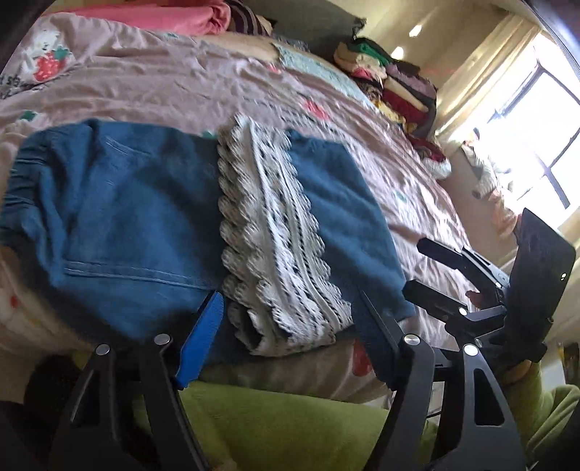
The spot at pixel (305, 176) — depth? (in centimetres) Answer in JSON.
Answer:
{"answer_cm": 20.9}
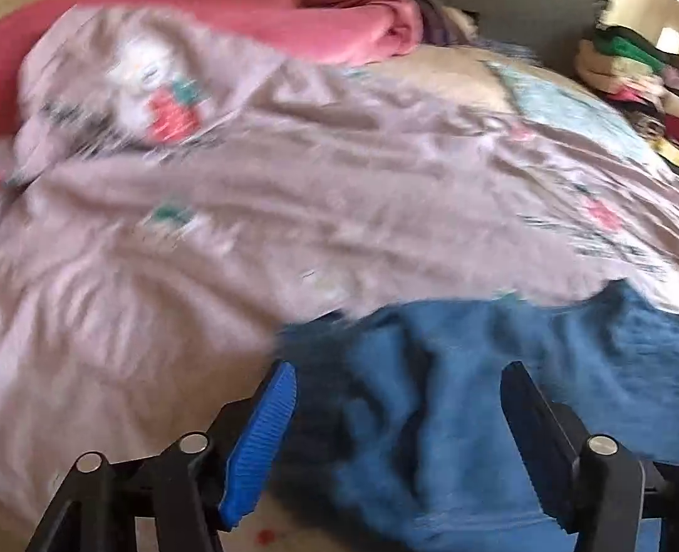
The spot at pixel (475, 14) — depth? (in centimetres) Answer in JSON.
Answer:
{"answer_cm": 158.0}
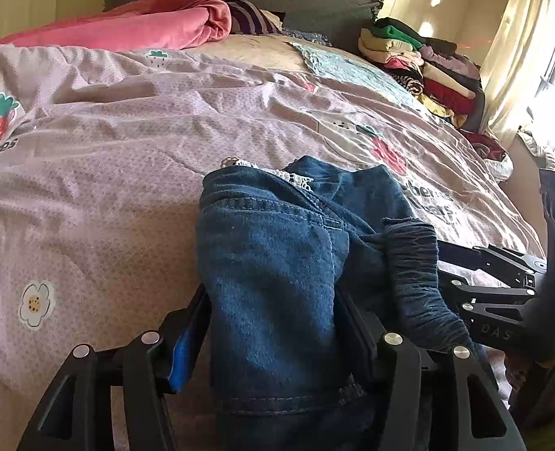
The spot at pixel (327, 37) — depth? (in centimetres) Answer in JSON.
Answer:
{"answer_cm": 146.1}
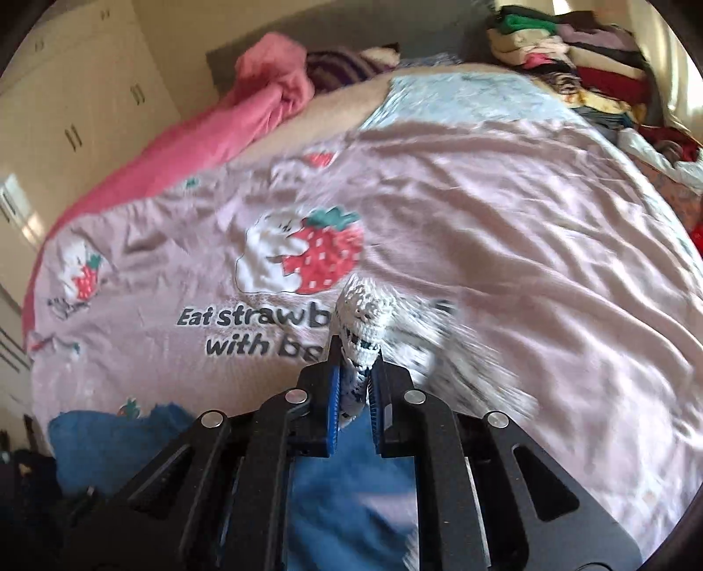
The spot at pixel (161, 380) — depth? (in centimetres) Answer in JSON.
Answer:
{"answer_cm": 21.2}
